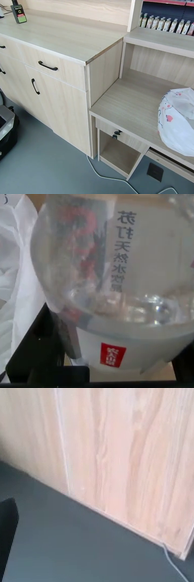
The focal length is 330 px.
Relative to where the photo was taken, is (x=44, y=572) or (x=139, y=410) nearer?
(x=139, y=410)

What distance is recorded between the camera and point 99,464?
0.88 m

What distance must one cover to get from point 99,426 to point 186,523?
338 millimetres

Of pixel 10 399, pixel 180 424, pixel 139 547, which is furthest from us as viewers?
pixel 139 547

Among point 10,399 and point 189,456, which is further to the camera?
point 10,399

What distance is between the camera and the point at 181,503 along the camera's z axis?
2.695ft

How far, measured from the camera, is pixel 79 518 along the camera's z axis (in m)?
1.15

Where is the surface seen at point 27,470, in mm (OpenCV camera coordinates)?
(-225, -45, 1103)

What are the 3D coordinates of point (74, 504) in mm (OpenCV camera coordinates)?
(-82, 72, 1186)

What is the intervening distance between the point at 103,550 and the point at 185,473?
1.437ft

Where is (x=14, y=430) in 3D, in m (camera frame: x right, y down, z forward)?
(-0.237, -0.155, 0.992)

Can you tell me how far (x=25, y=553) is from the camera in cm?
105.1

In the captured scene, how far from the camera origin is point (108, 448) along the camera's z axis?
0.82m

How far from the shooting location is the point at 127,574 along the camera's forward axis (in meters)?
1.01

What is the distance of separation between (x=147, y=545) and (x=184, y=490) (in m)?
0.35

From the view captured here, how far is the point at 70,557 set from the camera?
1.05 metres

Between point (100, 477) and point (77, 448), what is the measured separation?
0.328 feet

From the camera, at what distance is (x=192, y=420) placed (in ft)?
2.13

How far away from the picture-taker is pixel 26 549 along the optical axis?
41.82 inches

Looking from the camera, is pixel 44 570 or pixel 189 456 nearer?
pixel 189 456

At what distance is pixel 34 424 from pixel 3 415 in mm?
117

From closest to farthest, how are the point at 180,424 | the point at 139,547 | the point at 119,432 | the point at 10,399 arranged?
the point at 180,424 → the point at 119,432 → the point at 10,399 → the point at 139,547

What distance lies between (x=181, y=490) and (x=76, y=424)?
0.974ft
